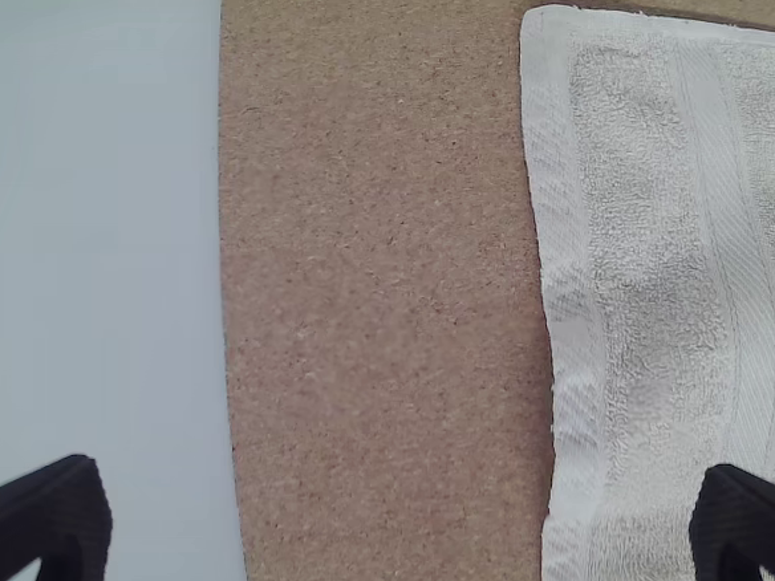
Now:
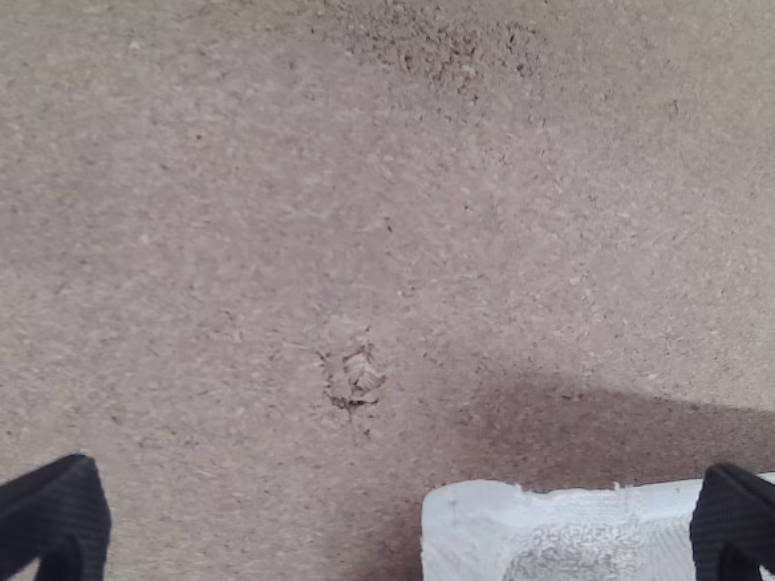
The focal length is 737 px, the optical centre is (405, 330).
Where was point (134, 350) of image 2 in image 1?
[443, 268]
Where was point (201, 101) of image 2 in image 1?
[446, 124]
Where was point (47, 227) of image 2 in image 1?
[374, 210]
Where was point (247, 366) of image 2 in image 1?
[511, 264]
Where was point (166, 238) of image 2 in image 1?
[448, 201]
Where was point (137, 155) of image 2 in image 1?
[418, 160]
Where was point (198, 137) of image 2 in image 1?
[451, 144]
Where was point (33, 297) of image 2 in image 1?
[374, 250]
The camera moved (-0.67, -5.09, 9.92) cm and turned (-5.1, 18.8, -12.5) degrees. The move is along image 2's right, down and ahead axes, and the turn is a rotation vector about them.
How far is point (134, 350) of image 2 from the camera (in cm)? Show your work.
In image 1: (443, 268)
Lens distortion: too large to triangulate
Estimated depth ~ 13.3 cm
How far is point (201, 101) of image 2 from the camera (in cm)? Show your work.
In image 1: (446, 124)
Lens distortion: too large to triangulate
Estimated depth ~ 13.1 cm
